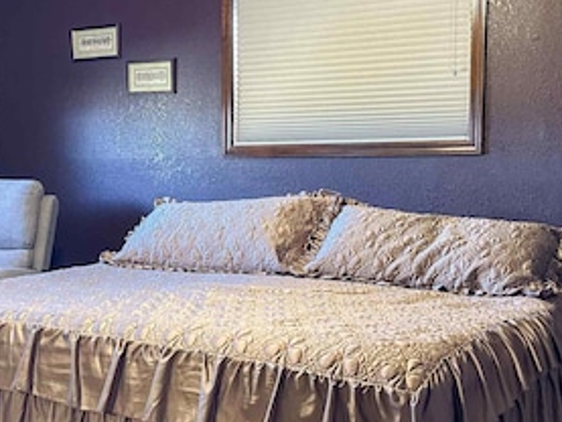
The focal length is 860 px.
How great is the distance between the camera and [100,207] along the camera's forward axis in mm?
4700

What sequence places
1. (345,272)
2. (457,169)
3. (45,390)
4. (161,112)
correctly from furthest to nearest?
(161,112)
(457,169)
(345,272)
(45,390)

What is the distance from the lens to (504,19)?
367 cm

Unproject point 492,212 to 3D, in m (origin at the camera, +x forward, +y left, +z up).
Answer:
(3.72, -0.89, 0.00)

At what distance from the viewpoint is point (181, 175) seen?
14.6ft

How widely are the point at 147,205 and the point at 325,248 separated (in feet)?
5.02

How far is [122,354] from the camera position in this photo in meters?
2.12

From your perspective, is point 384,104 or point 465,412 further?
point 384,104

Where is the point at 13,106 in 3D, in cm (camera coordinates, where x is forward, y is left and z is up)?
(498, 158, 62)

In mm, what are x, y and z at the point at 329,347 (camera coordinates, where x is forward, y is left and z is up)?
(1926, -107, -306)

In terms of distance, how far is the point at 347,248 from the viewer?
127 inches

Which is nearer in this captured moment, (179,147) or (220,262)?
(220,262)

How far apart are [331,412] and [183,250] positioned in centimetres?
176

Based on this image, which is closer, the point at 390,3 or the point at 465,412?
the point at 465,412

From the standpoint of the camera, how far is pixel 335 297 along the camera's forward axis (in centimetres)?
274

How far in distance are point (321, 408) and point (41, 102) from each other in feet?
11.5

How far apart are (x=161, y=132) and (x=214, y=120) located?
33 centimetres

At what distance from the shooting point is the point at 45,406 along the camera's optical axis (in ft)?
7.27

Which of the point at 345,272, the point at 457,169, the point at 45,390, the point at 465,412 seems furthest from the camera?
the point at 457,169

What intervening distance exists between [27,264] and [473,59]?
224 centimetres

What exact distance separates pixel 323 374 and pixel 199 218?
1.82 metres

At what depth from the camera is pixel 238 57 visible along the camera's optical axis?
426 cm

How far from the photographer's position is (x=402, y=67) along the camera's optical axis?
3889 millimetres
